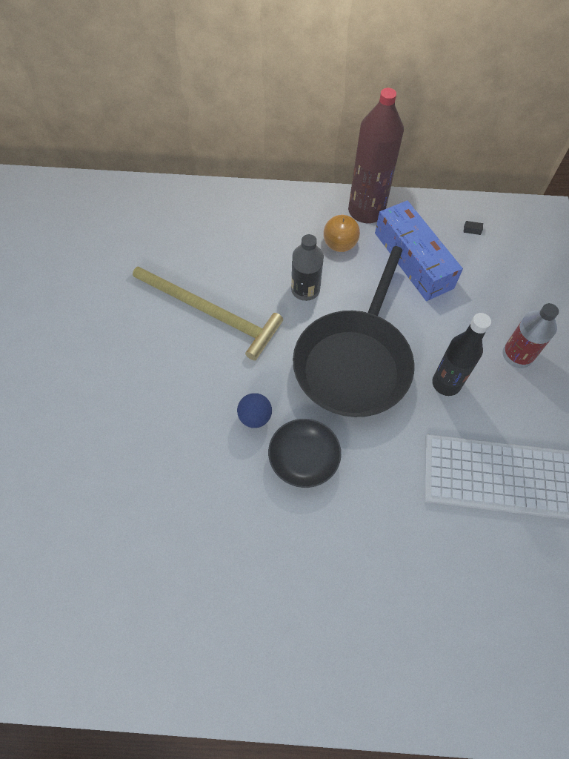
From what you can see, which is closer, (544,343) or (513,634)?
(513,634)

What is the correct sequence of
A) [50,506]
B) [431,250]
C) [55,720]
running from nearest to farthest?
[55,720]
[50,506]
[431,250]

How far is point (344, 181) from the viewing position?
5.311 feet

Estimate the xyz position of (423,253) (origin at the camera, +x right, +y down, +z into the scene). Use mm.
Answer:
(295, -268, 1256)

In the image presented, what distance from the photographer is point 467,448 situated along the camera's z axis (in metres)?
1.114

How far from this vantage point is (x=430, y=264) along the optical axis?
4.073 feet

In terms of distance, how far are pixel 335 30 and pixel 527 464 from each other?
38.11 inches

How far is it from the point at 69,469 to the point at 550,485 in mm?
889

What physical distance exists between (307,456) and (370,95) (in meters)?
0.863

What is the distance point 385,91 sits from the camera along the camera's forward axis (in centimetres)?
113.1

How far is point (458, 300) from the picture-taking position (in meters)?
1.289

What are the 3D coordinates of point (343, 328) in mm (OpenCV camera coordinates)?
(123, -106, 1240)

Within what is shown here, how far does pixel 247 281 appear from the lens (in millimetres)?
1306

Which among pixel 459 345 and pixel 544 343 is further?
pixel 544 343

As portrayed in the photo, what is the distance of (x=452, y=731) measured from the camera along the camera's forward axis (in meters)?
0.919

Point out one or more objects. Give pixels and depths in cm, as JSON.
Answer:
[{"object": "bottle", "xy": [531, 336], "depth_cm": 111.8}]

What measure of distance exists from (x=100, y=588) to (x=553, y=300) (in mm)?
1081

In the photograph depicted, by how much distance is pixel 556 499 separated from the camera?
1.075 meters
